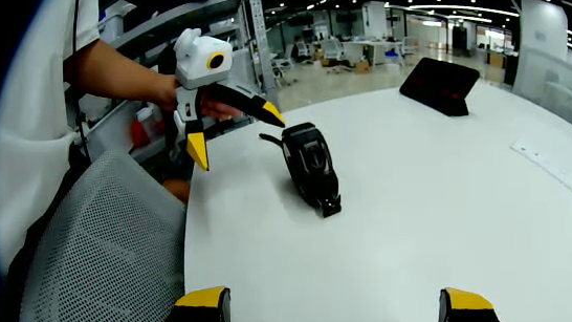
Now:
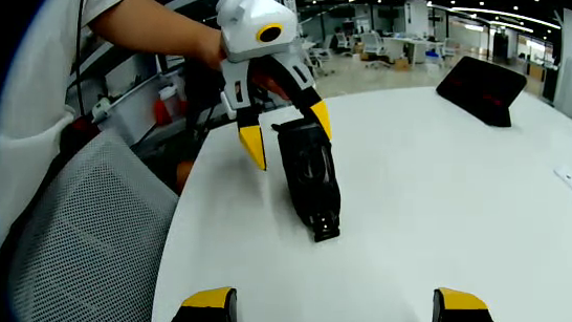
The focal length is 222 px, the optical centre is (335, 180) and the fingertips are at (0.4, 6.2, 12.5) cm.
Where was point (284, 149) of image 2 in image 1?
[292, 147]
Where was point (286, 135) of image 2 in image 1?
[289, 139]
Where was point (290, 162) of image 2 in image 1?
[298, 156]
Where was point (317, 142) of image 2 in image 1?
[317, 140]
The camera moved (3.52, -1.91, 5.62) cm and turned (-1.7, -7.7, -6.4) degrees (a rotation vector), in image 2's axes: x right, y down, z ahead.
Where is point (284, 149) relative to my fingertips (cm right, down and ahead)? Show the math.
Match in image 1: (292, 147)
Lens distortion: small
Without the rotation = (292, 147) rotated by (1.7, 7.7, 6.4) degrees = (326, 138)
Shift in x = 326 − 284 = 42 px
Pixels from centre = 326 − 335 = -9 px
Depth = (focal length × move right − pixels from centre × move ahead) ÷ shift = (222 × 3.52 − (-9) × 5.62) ÷ 42 = (781.44 − (-50.58)) ÷ 42 = 832.02 ÷ 42 = 19.8 cm
Right of the camera ≈ -4.7 cm
Down from the camera ≈ -2.8 cm
Offset = (right, down, depth) − fingertips = (-4.7, -2.8, 19.8) − (0.4, 6.2, 12.5) = (-5.1, -9.0, 7.3) cm
Between the fingers? no
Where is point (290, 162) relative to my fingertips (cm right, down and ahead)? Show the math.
Match in image 1: (298, 156)
Lens distortion: small
Without the rotation = (298, 156) rotated by (1.7, 7.7, 6.4) degrees = (331, 147)
Shift in x = 331 − 290 = 41 px
Pixels from centre = 331 − 335 = -4 px
Depth = (focal length × move right − pixels from centre × move ahead) ÷ shift = (222 × 3.52 − (-4) × 5.62) ÷ 41 = (781.44 − (-22.48)) ÷ 41 = 803.92 ÷ 41 = 19.6 cm
Right of the camera = (x − centre x) × depth ÷ focal length = (290 − 335) × 19.6 ÷ 222 = -4.0 cm
Down from the camera = (y − centre y) × depth ÷ focal length = (162 − 180) × 19.6 ÷ 222 = -1.6 cm
Offset = (right, down, depth) − fingertips = (-4.0, -1.6, 19.6) − (0.4, 6.2, 12.5) = (-4.4, -7.8, 7.1) cm
Between the fingers? no
